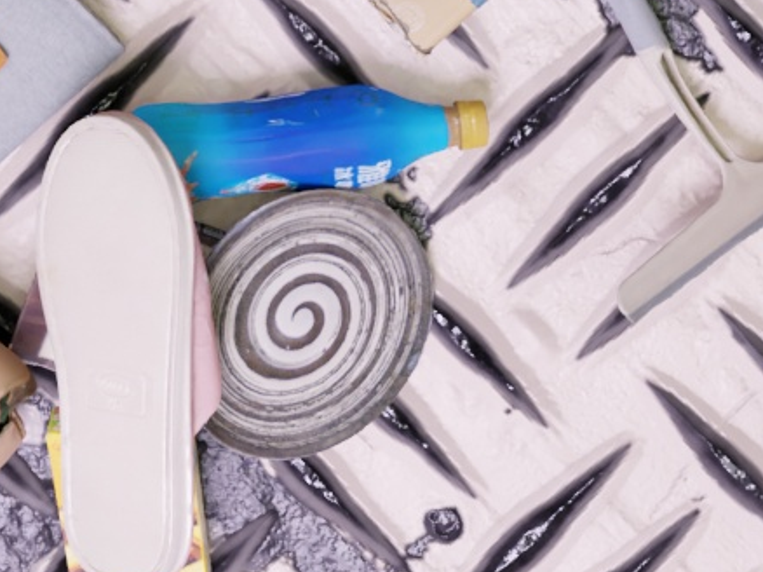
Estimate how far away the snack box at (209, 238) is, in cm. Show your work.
Opposite edges: (25, 364), (209, 222)
Real span ≈ 14.4 cm
Span in pixels = √((209 − 25)² + (364 − 222)²) = 232 px
Focal length ≈ 1600 px
Depth = focal length × real span ÷ span in pixels = 1600 × 14.4 ÷ 232 = 99.3 cm
